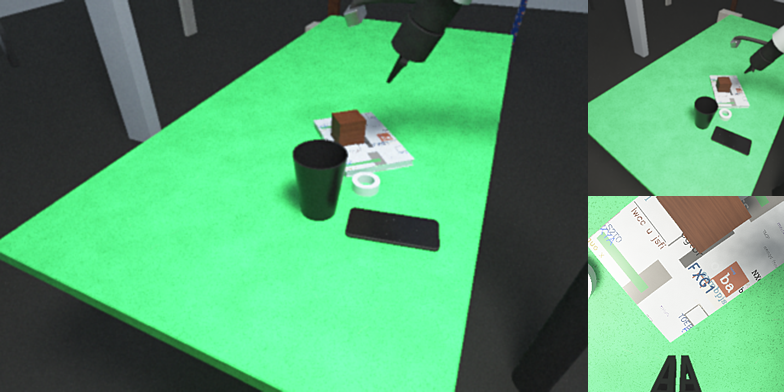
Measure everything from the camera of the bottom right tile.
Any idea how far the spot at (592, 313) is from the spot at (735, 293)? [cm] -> 16.4 cm
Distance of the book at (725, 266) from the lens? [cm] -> 24.8 cm
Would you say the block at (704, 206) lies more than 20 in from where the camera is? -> No
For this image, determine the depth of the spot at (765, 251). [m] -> 0.246 m
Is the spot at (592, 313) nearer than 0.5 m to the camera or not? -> Yes
